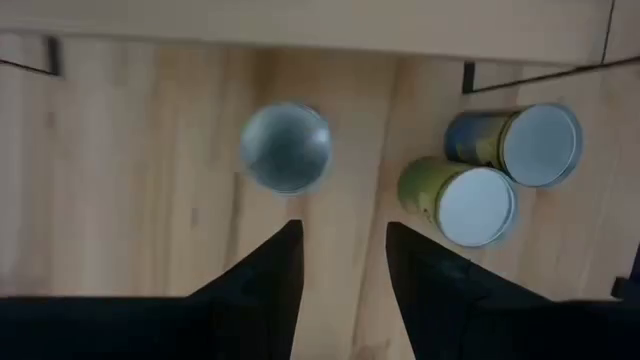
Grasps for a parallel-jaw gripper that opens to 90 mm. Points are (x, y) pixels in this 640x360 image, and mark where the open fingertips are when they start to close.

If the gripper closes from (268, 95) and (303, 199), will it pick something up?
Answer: Yes

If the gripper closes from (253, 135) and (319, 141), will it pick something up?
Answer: No

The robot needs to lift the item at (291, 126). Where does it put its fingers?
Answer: [[232, 137], [337, 159]]

